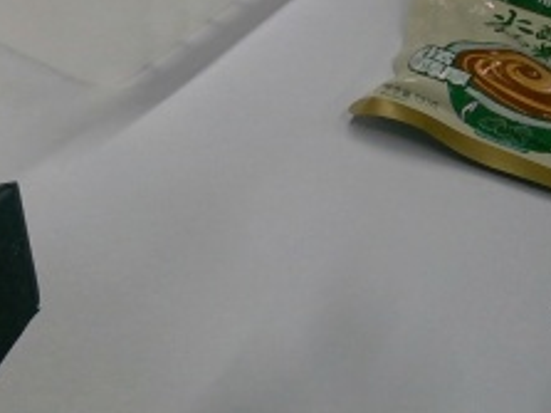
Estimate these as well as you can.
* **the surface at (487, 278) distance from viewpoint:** 7.2 inches
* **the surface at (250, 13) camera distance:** 11.4 inches
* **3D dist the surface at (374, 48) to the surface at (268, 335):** 6.7 inches
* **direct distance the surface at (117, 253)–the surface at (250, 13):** 6.6 inches
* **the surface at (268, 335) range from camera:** 6.4 inches
